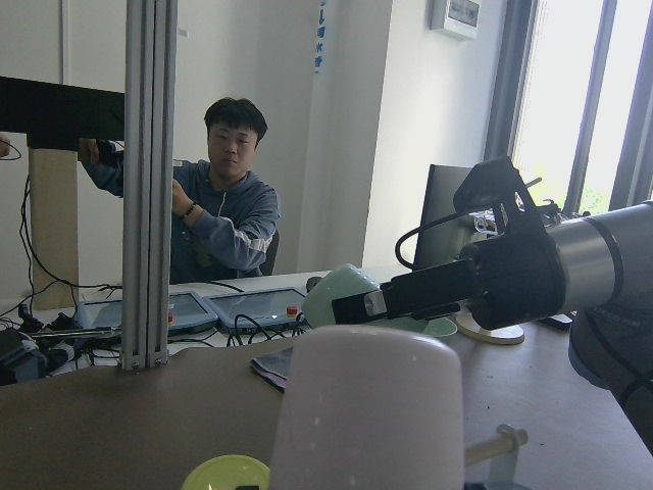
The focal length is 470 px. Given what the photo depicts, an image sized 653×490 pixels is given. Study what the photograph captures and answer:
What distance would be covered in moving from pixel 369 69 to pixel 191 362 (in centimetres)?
204.8

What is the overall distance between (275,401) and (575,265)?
464 mm

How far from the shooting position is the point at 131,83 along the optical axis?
0.631 m

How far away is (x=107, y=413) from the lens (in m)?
0.604

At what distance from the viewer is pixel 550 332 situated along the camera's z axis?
3.520 ft

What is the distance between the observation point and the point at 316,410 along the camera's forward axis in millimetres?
149

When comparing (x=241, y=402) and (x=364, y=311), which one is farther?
(x=241, y=402)

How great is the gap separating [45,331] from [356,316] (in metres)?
0.817

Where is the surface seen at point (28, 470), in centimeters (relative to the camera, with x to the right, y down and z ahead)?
(-31.3, 23.3, 49.3)

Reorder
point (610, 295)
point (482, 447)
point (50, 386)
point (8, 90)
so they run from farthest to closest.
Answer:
point (8, 90) > point (50, 386) > point (610, 295) > point (482, 447)

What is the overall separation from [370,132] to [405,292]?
86.19 inches

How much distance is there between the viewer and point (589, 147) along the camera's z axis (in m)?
1.308

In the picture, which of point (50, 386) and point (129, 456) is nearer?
point (129, 456)

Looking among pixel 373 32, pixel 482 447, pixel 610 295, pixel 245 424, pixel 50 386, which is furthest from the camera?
pixel 373 32

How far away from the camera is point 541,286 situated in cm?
35.0

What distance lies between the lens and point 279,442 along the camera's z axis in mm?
155

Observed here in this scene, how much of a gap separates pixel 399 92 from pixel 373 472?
2.523 meters

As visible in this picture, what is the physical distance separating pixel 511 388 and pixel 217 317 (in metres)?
0.685

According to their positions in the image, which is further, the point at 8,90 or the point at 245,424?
the point at 8,90

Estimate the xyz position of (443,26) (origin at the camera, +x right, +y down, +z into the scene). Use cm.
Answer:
(61.9, -118.0, 252.3)

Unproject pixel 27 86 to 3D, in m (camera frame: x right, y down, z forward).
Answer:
(-0.673, -0.362, 1.059)

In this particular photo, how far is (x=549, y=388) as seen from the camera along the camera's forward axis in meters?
0.797

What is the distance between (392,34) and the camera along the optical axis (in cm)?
235.5
